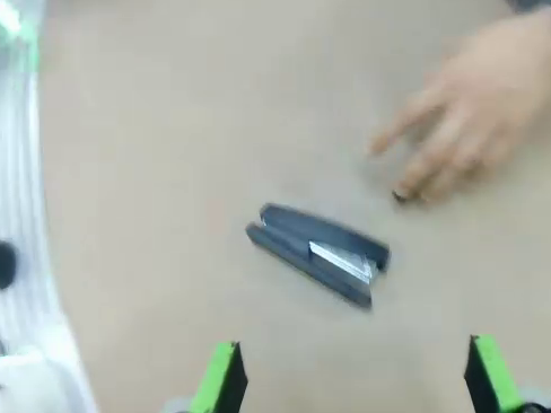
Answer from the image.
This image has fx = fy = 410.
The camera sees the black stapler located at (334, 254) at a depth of 33.5 centimetres.
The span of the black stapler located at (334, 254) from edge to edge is 4.7 centimetres.
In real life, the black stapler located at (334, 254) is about 10.6 centimetres long.
